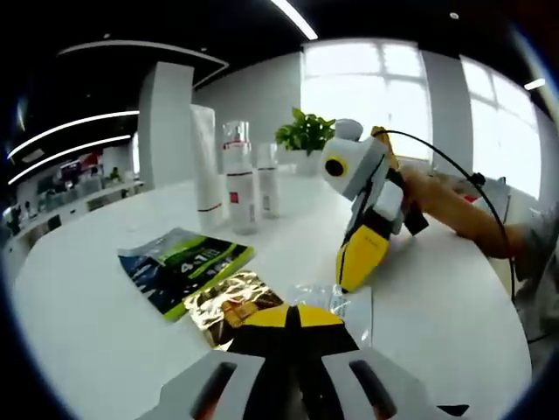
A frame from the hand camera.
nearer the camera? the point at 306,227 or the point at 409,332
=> the point at 409,332
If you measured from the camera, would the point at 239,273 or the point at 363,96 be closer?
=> the point at 239,273
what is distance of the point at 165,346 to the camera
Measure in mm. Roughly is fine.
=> about 81 mm
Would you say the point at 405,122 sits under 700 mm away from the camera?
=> no
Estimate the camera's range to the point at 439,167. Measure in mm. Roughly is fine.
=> about 1604 mm
